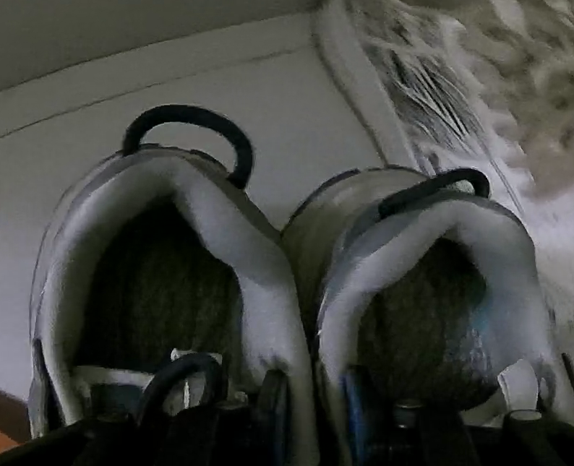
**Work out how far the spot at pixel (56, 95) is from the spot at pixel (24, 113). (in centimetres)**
2

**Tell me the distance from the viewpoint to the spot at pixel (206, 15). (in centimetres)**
34

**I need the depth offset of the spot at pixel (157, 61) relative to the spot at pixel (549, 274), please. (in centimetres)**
5

